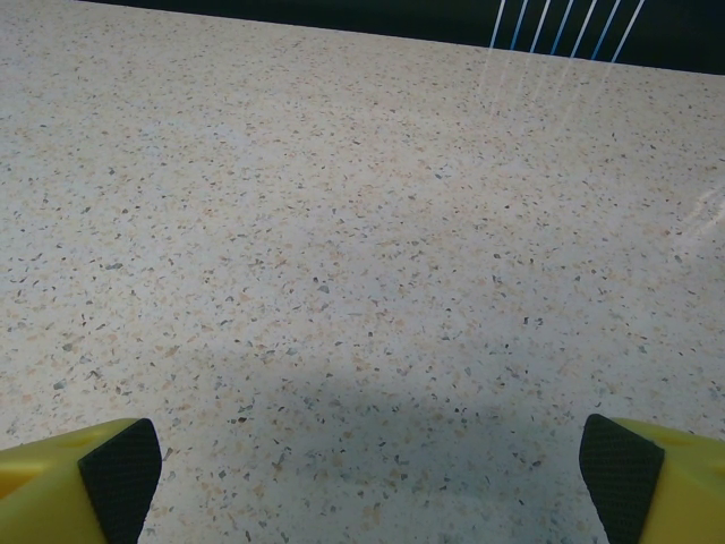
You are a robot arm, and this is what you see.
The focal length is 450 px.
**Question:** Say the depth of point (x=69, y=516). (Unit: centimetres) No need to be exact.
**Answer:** approx. 7 cm

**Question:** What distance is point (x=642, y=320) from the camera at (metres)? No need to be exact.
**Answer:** approx. 0.21 m

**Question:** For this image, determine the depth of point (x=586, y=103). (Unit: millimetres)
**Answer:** approx. 329 mm

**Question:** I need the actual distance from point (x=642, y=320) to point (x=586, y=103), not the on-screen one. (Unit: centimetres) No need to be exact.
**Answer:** approx. 20 cm

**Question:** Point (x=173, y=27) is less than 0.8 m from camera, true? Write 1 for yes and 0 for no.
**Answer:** 1

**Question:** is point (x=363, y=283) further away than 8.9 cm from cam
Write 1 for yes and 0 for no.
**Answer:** 1

